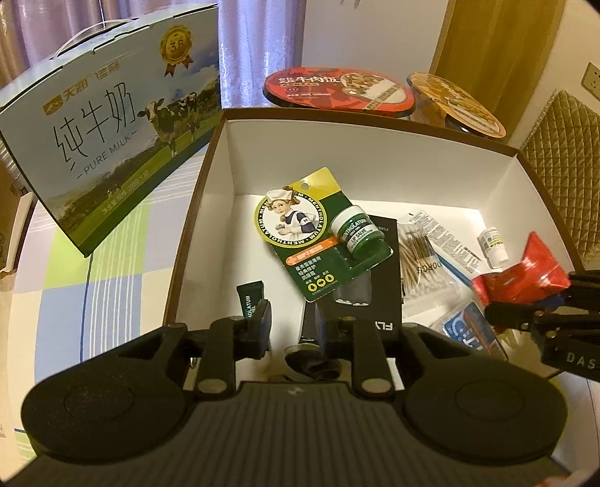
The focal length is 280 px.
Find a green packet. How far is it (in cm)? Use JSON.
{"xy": [323, 239], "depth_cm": 24.4}
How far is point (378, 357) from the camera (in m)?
0.07
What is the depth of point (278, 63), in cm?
109.3
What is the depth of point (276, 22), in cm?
92.3
